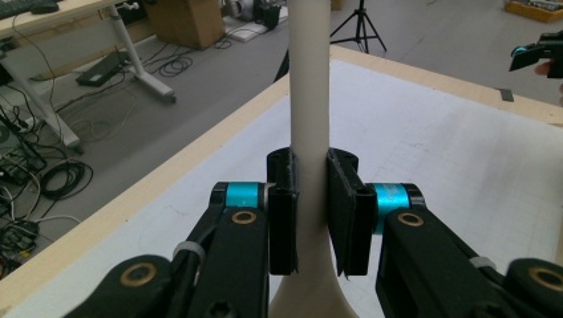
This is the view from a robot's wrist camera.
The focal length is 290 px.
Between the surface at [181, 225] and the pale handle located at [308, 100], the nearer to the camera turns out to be the pale handle located at [308, 100].
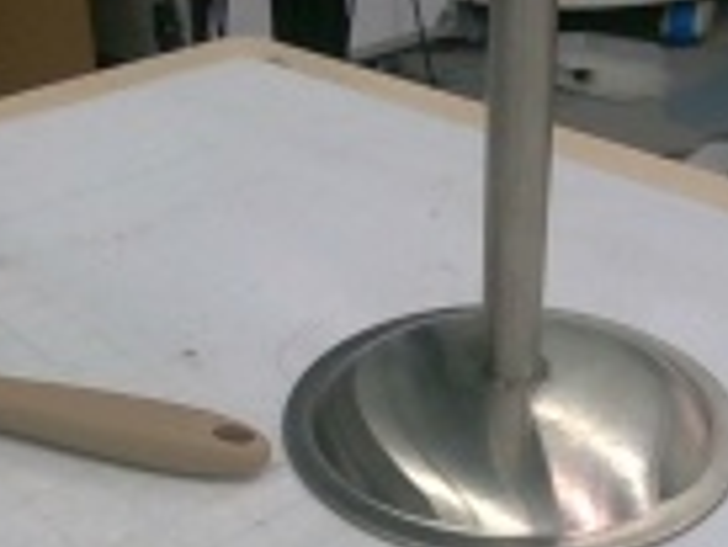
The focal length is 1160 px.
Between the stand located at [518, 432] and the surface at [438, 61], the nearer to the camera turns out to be the stand located at [518, 432].
